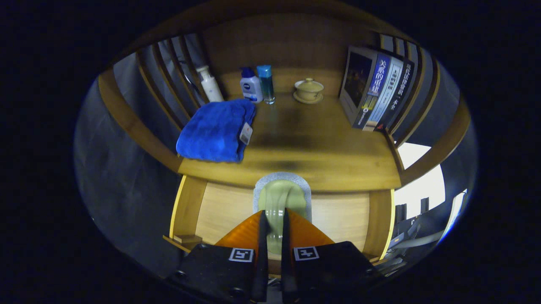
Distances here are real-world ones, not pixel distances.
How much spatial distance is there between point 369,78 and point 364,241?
1.561 feet

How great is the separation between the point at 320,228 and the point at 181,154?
1.346ft

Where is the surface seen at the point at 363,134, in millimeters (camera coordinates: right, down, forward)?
(248, -56, 309)

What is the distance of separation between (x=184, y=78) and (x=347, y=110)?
476mm

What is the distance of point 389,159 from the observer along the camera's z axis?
0.827ft

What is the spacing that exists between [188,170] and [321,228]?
0.381 metres

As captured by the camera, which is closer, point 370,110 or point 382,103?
point 382,103

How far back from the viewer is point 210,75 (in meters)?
0.327

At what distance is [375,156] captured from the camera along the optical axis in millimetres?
266

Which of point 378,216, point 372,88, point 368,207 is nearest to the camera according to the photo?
point 372,88

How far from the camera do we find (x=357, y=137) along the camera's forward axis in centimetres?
30.6

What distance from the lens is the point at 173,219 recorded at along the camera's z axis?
0.237 m

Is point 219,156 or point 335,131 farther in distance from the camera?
point 335,131

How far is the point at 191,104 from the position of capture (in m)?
0.330

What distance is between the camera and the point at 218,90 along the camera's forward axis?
0.380 meters

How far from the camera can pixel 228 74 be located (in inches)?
15.73

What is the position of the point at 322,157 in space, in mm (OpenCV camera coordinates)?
(112, 12, 284)
